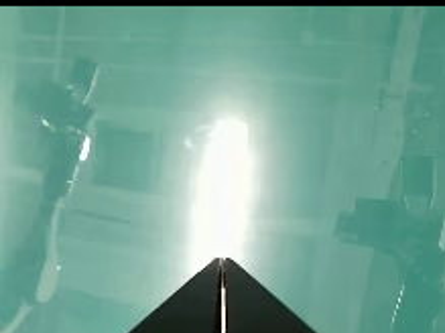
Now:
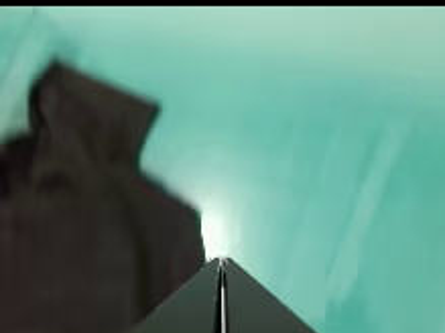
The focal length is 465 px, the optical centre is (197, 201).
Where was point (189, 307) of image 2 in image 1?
on the gripper
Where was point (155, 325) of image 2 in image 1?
on the gripper
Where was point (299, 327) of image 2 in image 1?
on the gripper
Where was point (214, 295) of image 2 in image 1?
on the gripper
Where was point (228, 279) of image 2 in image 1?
on the gripper
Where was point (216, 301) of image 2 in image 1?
on the gripper
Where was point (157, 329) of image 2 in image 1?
on the gripper
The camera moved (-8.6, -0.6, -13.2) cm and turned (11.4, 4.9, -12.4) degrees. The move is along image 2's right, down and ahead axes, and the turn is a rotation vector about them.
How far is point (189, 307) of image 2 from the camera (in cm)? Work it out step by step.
In image 1: it moves with the camera, so can't triangulate
Depth ≈ 12.4 cm
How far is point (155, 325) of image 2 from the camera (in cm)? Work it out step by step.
In image 1: it moves with the camera, so can't triangulate
Depth ≈ 11.3 cm
